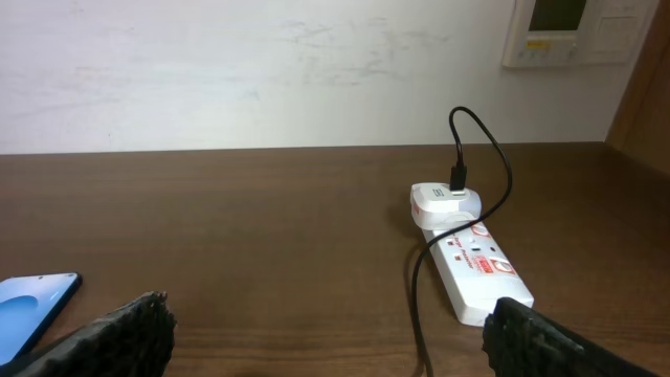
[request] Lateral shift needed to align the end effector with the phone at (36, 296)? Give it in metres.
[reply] left: 0.271 m
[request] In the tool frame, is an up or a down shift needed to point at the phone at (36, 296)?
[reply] down
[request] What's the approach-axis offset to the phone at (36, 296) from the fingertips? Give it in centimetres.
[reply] 16.4 cm
